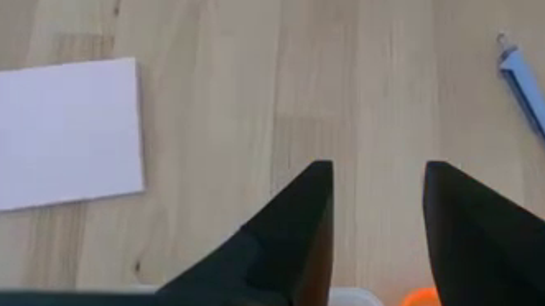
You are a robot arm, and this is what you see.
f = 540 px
more distant: point (x=12, y=114) or point (x=522, y=277): point (x=12, y=114)
spatial distance point (x=507, y=111) to point (x=186, y=15): 19.8cm
point (x=186, y=15) depth (from camera): 31.6cm
measured depth of point (x=507, y=111): 30.0cm
point (x=534, y=148) observed depth: 29.4cm
point (x=443, y=185) depth estimate: 9.4cm
